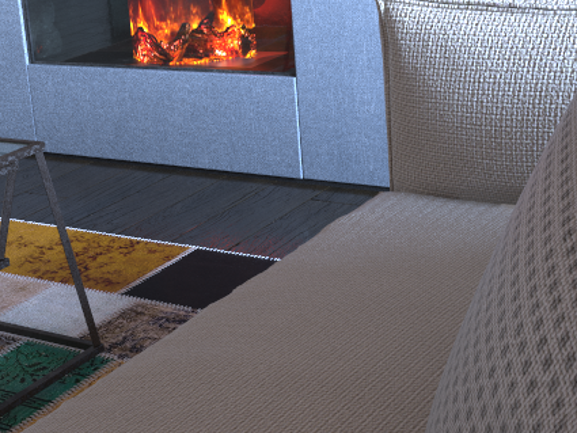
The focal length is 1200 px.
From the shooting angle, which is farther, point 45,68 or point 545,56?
point 45,68

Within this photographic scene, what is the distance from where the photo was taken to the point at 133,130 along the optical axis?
3240 mm

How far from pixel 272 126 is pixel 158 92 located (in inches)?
13.8

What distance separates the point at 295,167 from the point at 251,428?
2000 millimetres

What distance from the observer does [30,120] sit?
135 inches

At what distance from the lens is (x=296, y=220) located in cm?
276

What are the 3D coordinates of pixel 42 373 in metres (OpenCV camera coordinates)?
(-0.42, 0.27, 2.06)

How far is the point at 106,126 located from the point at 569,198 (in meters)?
2.67

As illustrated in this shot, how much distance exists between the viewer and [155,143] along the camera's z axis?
321 cm

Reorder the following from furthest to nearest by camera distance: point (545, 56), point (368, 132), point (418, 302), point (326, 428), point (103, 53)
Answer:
point (103, 53) > point (368, 132) > point (545, 56) > point (418, 302) > point (326, 428)

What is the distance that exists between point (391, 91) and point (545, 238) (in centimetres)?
103

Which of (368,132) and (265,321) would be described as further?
(368,132)

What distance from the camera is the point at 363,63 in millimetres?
2831

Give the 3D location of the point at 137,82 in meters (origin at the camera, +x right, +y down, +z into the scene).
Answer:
(-0.40, -0.36, 3.18)

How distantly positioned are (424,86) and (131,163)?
5.77 feet

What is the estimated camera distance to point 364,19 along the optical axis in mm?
2792

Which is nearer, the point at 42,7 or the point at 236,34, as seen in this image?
the point at 236,34

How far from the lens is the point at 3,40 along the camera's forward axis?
3.38 meters

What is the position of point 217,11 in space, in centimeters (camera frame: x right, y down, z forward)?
(-18, -52, 301)

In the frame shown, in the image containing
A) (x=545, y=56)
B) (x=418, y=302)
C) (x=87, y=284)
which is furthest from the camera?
(x=87, y=284)

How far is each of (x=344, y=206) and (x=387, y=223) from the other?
1.26 meters

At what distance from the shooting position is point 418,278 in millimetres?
1345

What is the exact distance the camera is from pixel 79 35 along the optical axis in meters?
3.26
